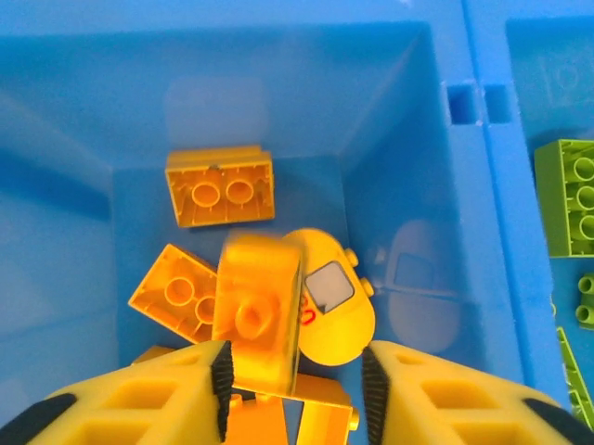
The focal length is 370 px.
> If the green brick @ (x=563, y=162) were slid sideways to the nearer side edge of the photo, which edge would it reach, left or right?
Right.
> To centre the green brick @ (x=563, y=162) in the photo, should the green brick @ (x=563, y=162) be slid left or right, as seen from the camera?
Left.
